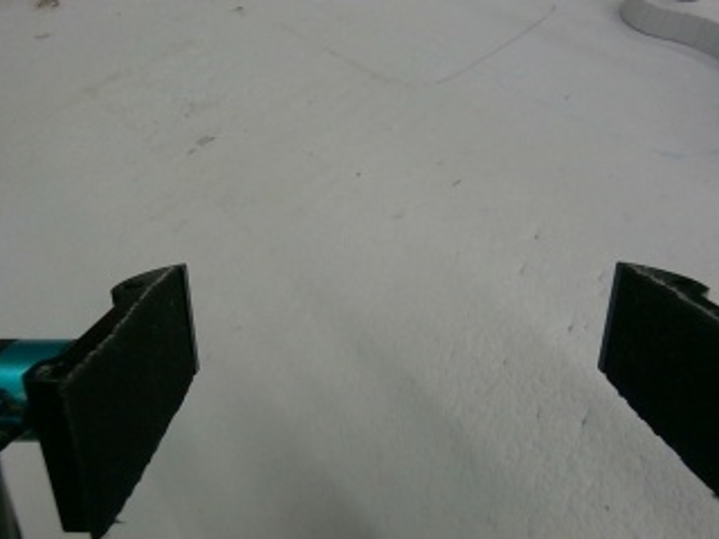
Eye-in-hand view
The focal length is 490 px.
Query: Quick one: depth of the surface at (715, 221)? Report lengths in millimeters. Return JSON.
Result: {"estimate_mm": 198}
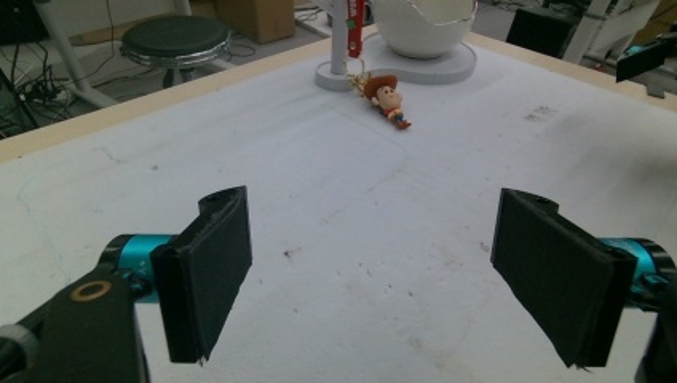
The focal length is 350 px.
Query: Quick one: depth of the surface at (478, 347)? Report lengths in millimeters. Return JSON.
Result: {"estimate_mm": 204}
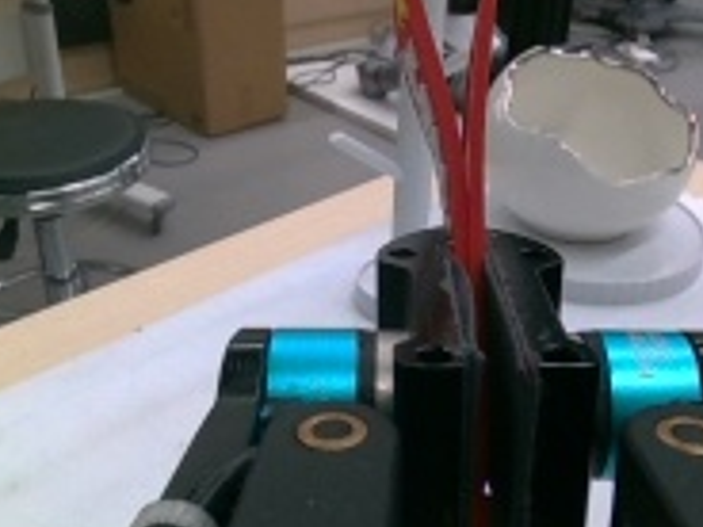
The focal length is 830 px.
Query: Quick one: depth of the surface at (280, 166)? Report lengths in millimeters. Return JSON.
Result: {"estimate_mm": 2212}
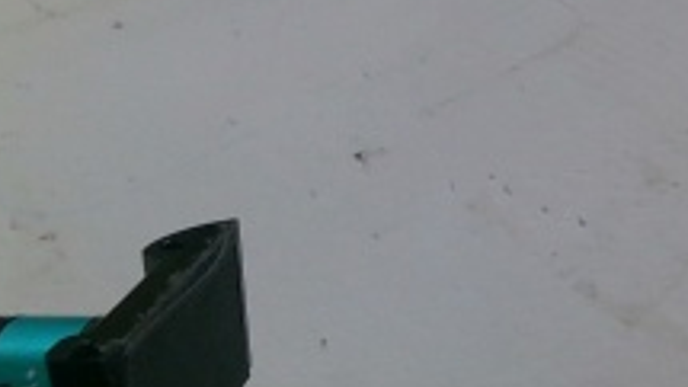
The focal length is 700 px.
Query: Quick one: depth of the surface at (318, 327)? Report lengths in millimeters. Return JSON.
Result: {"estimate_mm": 216}
